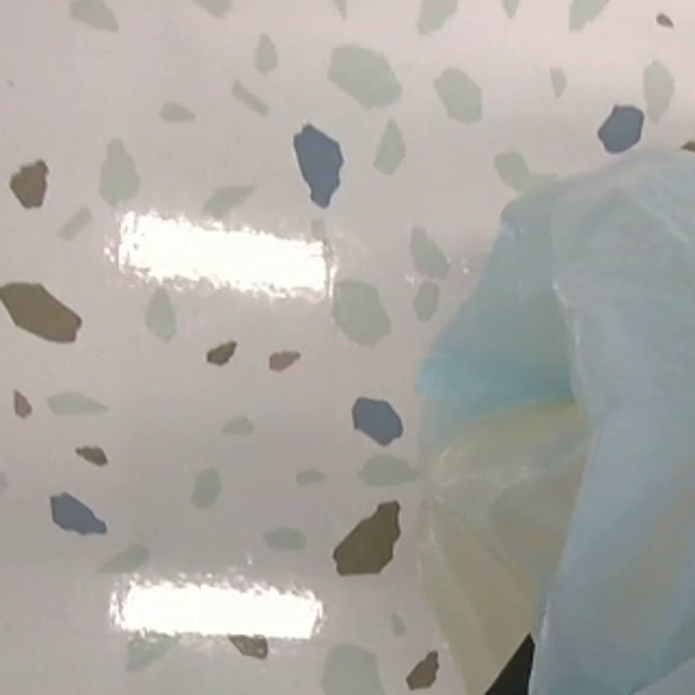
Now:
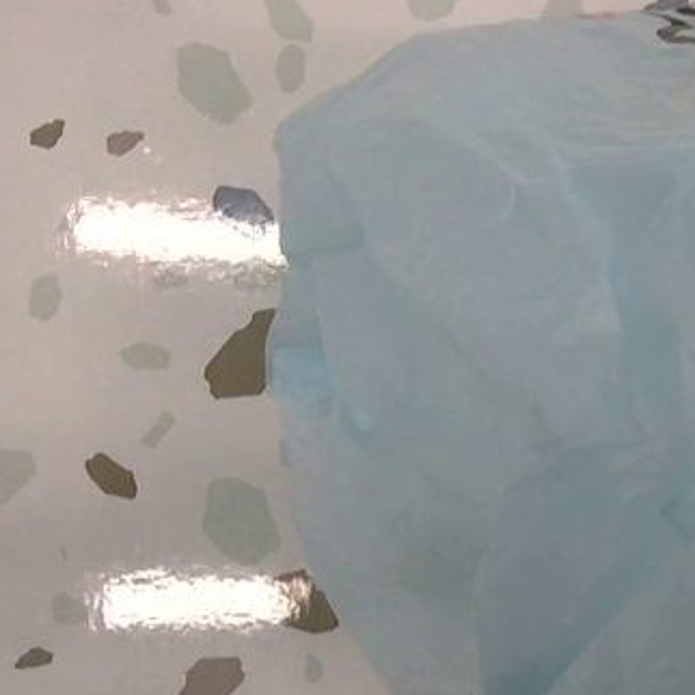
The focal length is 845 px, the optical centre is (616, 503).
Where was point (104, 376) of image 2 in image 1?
[249, 555]
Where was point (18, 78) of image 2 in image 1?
[202, 308]
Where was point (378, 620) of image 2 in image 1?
out of view
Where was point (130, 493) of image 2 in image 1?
[262, 654]
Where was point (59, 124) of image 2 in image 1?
[231, 345]
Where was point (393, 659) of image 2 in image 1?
out of view
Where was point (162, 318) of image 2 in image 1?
[302, 507]
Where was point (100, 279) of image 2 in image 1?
[253, 474]
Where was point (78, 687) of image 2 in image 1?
out of view
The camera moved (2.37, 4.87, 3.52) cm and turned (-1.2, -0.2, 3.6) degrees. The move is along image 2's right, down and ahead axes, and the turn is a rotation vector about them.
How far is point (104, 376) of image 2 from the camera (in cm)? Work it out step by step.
Match in image 1: (249, 555)
Lens distortion: small
Without the rotation = (249, 555) rotated by (1.2, 0.2, -3.6) degrees = (256, 560)
Shift in y = 560 - 376 = 184 px
Pixels from centre = 560 - 503 = 57 px
Depth = (focal length × move down - pixels from centre × move ahead) / shift = (845 × 4.87 - 57 × 3.52) / 184 = (4115.15 - 200.64) / 184 = 3914.51 / 184 = 21.3 cm
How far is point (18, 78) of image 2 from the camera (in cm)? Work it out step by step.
Match in image 1: (202, 308)
Lens distortion: too large to triangulate
Estimated depth ≈ 19.7 cm
